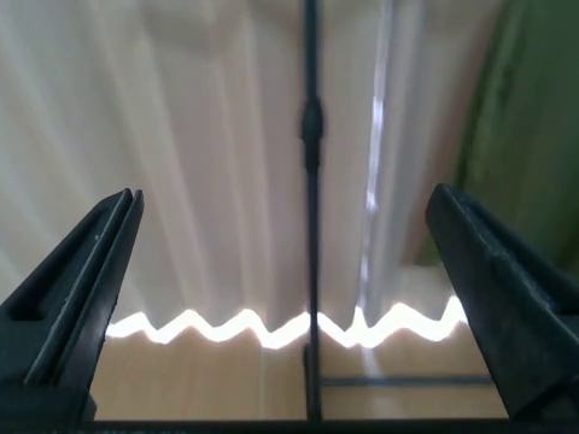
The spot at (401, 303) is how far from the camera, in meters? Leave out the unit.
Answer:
1.151
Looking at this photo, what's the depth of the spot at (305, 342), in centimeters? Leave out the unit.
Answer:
116.1
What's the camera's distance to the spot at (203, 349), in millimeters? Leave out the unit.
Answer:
1167
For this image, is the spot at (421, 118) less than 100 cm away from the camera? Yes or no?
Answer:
Yes
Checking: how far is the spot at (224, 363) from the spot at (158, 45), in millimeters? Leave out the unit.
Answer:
873
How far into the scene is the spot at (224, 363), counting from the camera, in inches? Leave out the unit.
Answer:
44.7
